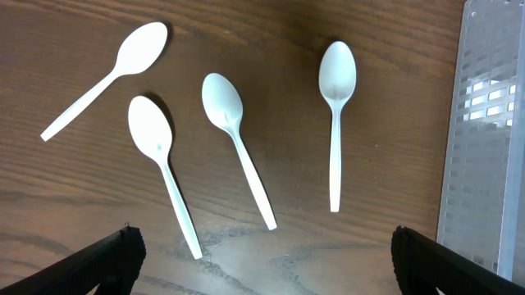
- Scanning the photo from its right edge to its left, does the centre come after or before the white handle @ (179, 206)?
- Before.
- To tow the white handle closer to the centre of the photo, which side of it should the rope be tied to, right or left?
- Right.
